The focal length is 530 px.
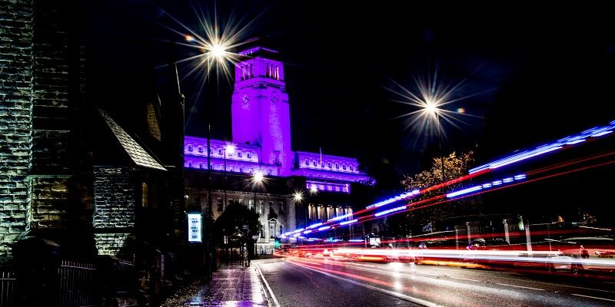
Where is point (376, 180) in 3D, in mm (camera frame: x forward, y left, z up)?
(70438, -9112, -3614)

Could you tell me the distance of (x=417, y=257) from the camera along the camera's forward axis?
36.9 metres

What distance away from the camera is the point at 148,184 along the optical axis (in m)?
28.7

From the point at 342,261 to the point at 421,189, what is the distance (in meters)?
10.1

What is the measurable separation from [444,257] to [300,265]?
14424 millimetres

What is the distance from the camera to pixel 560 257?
20.7 m

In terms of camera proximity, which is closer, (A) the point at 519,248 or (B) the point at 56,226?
(B) the point at 56,226

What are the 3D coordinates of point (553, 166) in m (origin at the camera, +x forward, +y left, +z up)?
(26.88, -12.45, -0.64)

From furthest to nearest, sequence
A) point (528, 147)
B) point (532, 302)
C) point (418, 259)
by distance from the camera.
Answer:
point (418, 259), point (528, 147), point (532, 302)

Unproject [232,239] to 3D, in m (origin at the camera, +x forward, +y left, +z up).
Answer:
(64.25, 9.05, -10.45)

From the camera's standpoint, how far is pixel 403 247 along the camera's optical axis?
140ft

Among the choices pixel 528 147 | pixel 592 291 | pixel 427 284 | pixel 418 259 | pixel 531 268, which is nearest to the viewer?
pixel 592 291

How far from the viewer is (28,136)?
14.5 meters

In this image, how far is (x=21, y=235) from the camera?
13.8m

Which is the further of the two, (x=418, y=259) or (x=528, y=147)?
(x=418, y=259)

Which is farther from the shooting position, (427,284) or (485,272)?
(485,272)

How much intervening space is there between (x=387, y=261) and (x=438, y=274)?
19227 millimetres

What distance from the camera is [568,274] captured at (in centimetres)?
2053

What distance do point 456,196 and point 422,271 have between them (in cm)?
1881

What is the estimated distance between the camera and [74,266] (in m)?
12.1

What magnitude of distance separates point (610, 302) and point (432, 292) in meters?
4.61

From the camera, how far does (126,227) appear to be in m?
25.2

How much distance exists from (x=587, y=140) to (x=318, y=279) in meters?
14.2
